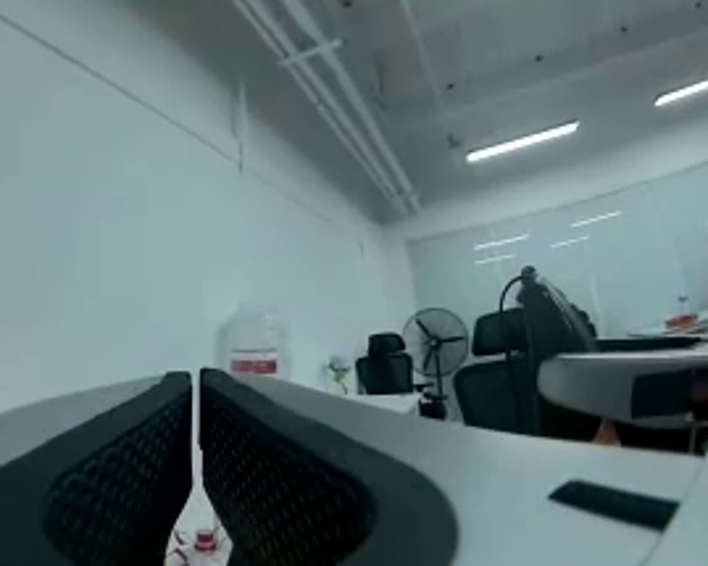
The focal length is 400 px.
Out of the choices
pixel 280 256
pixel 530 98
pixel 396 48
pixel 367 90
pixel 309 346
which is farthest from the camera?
pixel 530 98

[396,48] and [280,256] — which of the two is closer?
[280,256]

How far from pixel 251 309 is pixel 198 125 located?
914mm

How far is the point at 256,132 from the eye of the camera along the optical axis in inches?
90.62

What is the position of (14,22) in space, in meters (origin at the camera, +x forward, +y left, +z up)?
(0.720, 0.982, 0.783)

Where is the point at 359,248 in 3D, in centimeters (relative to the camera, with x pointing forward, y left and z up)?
(404.2, -5.6, 32.7)

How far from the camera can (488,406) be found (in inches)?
69.89

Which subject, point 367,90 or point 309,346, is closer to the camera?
point 309,346

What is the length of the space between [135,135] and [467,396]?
170.7 cm

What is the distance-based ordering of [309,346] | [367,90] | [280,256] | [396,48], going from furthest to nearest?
[396,48]
[367,90]
[309,346]
[280,256]

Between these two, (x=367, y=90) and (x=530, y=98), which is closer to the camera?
(x=367, y=90)

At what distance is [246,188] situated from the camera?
6.771ft

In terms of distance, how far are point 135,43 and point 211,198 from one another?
80.6 cm

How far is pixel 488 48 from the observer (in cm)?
383.3

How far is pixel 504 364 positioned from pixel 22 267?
5.902 feet

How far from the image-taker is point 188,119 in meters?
1.618

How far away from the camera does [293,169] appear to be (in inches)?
108.90

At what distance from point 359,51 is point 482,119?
2.152m

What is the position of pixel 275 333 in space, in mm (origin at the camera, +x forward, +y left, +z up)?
(1659, 309, -210)

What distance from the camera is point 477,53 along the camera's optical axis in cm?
389.0

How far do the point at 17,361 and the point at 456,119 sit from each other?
16.941 feet

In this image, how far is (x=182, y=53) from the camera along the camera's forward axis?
5.332ft

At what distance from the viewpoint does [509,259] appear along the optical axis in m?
5.116
